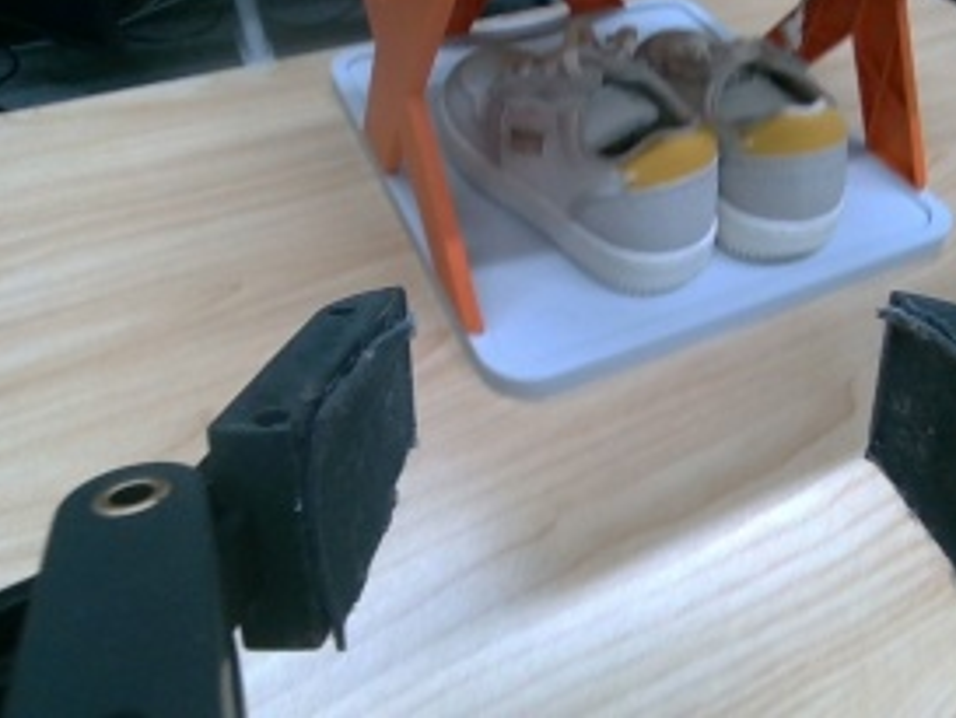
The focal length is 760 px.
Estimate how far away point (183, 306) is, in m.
0.31
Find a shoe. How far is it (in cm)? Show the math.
Location: (572, 138)
Edges: (529, 218), (662, 84)
Size in pixels = √((662 − 529)² + (218 − 84)²) = 189 px
Real size ≈ 7.9 cm
Distance = focal length × real size / size in pixels = 760 × 7.9 / 189 = 31.8 cm
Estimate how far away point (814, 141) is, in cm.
29.6
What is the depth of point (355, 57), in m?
0.43
